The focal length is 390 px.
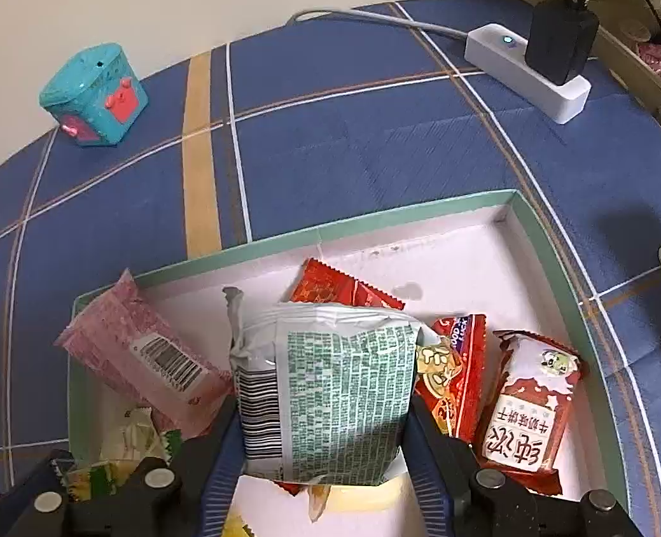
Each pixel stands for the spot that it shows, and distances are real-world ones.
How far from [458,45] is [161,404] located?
15.25 inches

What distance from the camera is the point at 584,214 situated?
0.228 m

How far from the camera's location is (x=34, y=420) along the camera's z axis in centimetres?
21.4

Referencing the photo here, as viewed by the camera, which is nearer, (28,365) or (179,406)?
(179,406)

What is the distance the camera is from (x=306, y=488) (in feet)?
0.581

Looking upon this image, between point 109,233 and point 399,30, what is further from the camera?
point 399,30

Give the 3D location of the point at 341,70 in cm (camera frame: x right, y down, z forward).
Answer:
(1.1, -17.8, 32.1)

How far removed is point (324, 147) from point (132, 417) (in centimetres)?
22.0

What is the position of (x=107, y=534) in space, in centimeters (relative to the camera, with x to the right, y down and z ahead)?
(-4.5, 5.2, 5.5)

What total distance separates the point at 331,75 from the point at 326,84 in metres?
0.016

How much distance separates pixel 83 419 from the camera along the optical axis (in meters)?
0.191

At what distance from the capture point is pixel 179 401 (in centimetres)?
17.8

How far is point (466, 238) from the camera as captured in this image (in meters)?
0.229

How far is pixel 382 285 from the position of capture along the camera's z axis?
22.3cm

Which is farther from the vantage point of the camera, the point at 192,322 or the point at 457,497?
the point at 192,322

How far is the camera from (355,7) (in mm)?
382

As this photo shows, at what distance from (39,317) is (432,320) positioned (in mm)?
296
